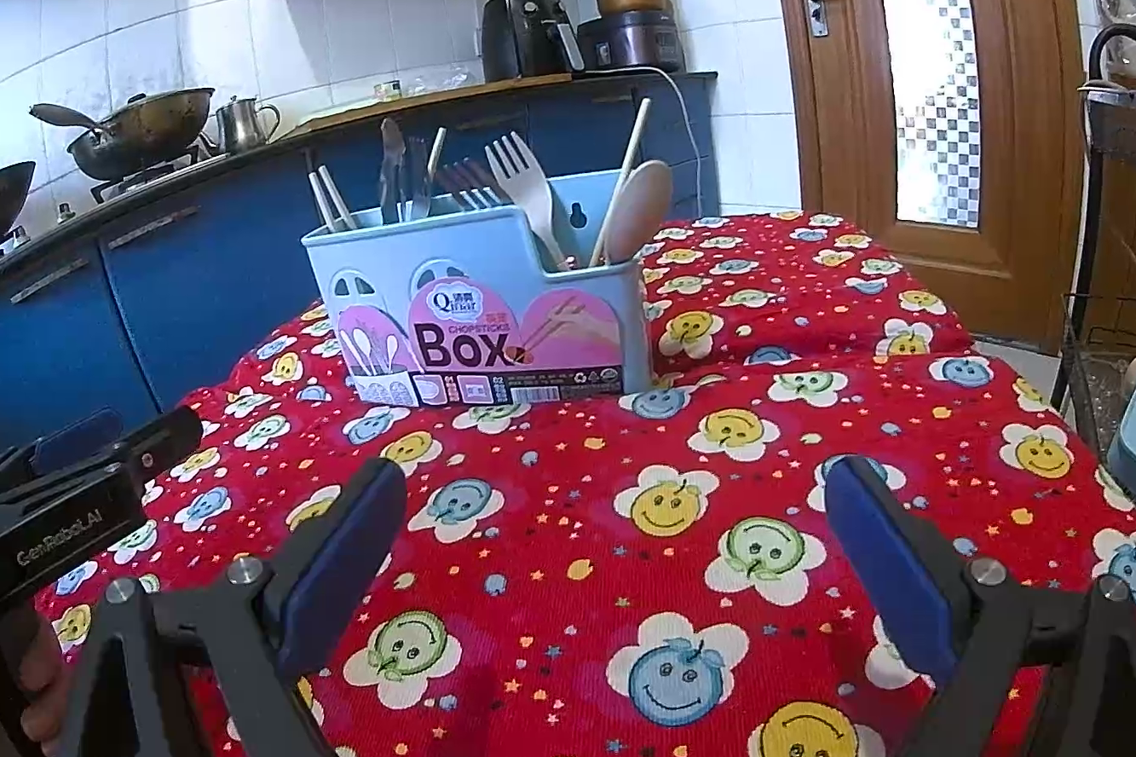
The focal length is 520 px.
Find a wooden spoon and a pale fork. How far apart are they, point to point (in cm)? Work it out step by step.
Wooden spoon: at (638, 212), depth ~ 22.2 cm
Pale fork: at (523, 182), depth ~ 29.2 cm
Difference in the image plane ~ 7.0 cm
Depth difference = 29.2 - 22.2 = 7.0 cm
Straight-line distance = sqrt(difference in the image plane**2 + depth difference**2) = sqrt(7.0**2 + 7.0**2) = 9.9 cm
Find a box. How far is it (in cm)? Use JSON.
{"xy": [485, 310], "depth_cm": 25.9}
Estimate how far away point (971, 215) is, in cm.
120.0
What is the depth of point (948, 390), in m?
0.217
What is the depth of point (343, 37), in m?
1.121
